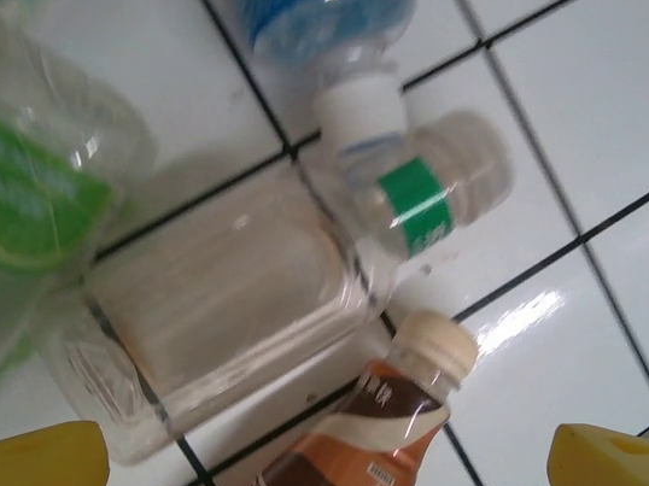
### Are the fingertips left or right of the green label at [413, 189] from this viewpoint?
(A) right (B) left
(B)

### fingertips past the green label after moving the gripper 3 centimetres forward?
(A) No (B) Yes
(A)

